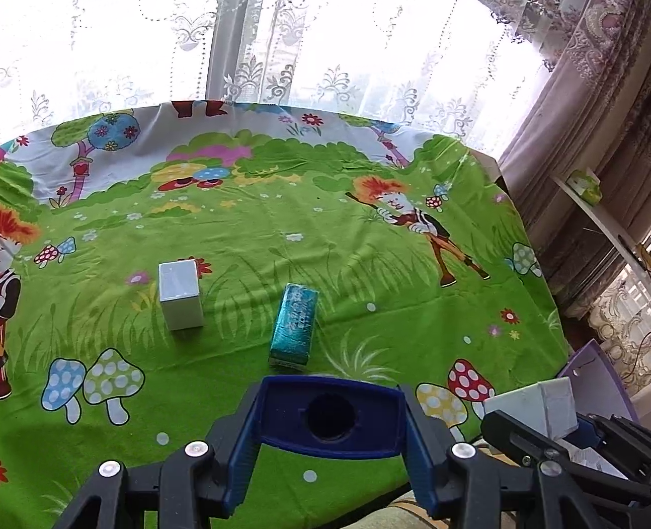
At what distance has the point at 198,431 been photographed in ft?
0.62

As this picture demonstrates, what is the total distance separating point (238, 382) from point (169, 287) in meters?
0.09

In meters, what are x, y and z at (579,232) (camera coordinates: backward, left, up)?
(-1.247, -1.351, 0.232)

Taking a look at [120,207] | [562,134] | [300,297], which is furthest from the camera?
[562,134]

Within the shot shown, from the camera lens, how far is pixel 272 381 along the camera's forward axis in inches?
3.77

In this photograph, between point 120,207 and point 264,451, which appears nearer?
point 264,451

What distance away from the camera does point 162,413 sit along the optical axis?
7.44 inches

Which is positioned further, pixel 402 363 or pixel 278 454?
pixel 402 363

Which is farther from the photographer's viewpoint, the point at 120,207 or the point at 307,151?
the point at 307,151

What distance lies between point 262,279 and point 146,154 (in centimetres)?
34.4

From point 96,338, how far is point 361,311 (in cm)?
25.8

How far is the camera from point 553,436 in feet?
0.35

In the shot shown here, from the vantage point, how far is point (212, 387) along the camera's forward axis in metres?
0.22

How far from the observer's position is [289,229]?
0.38 meters

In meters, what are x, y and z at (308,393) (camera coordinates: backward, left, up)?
(-0.095, 0.006, -0.042)

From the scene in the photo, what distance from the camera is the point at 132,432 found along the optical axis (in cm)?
17.0

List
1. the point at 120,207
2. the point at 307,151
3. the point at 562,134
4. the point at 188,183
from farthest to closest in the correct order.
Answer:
the point at 562,134 > the point at 307,151 > the point at 188,183 > the point at 120,207

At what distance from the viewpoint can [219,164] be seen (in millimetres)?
461

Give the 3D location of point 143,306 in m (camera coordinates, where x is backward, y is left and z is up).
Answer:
(-0.251, 0.169, -0.034)

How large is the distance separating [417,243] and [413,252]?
2.4 centimetres

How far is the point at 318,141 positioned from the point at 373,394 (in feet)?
1.80

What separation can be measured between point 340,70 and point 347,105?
91 millimetres

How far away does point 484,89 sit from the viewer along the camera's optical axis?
745 millimetres
